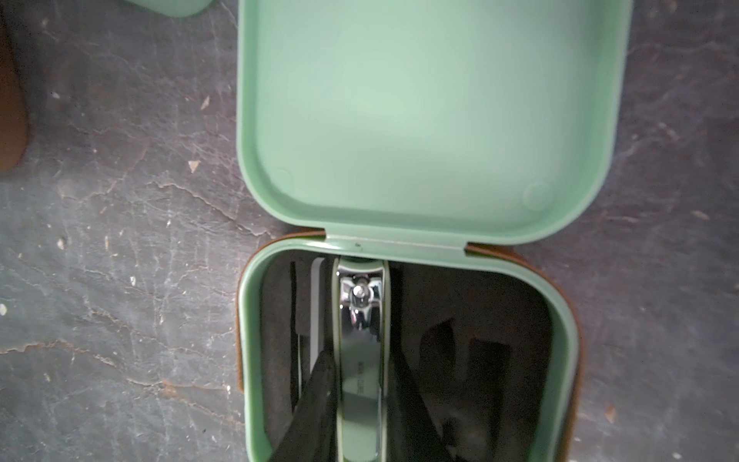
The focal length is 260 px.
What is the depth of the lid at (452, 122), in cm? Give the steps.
Actual size: about 12.8 cm
Edge pixels: (238, 122), (616, 122)
Apparent size = 616 - 238 = 378 px
Distance = focal length * actual size / apparent size = 260 * 12.8 / 378 = 8.8 cm
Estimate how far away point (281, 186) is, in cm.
10.3
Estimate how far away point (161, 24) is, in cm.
10.4
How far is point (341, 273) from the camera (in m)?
0.08
